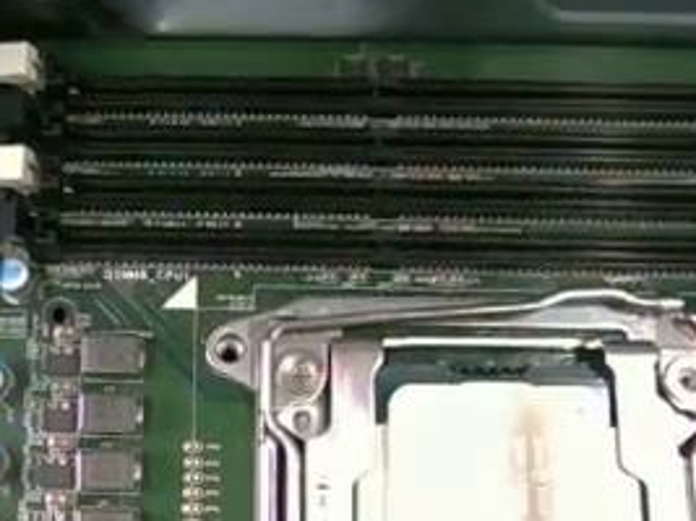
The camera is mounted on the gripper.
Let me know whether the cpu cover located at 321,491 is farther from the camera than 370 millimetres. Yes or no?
no

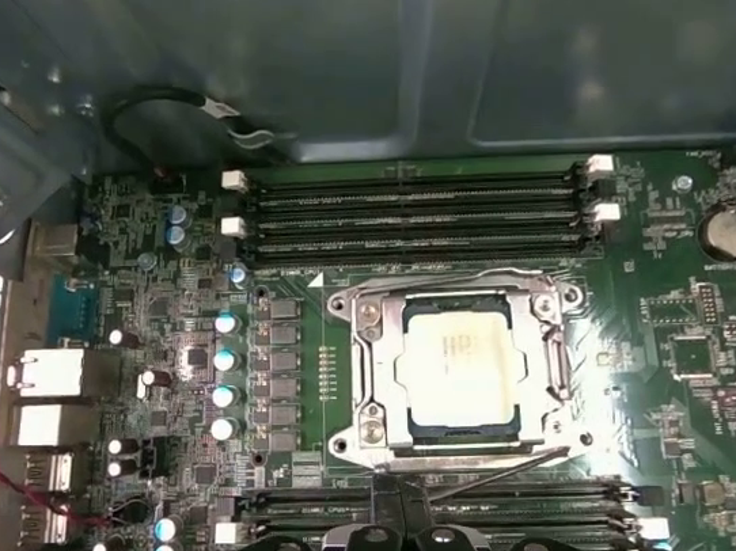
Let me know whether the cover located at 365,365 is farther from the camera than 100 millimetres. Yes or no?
yes

